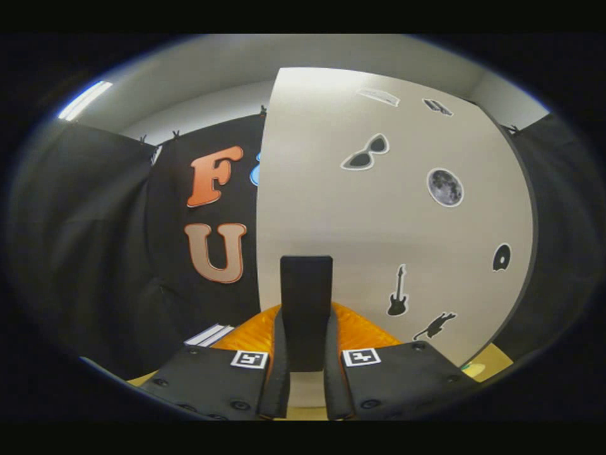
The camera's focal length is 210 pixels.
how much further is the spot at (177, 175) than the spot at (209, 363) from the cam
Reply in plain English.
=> That's about 812 mm.
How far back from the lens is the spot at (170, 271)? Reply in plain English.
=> The camera is 798 mm from the spot at (170, 271).
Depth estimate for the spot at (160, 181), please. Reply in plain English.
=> The depth is 889 mm.
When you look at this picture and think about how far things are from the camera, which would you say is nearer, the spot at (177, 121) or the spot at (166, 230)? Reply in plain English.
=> It's the spot at (166, 230).
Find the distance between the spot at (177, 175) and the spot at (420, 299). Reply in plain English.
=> My estimate is 1096 mm.
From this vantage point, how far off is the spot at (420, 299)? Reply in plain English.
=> Depth: 185 mm.
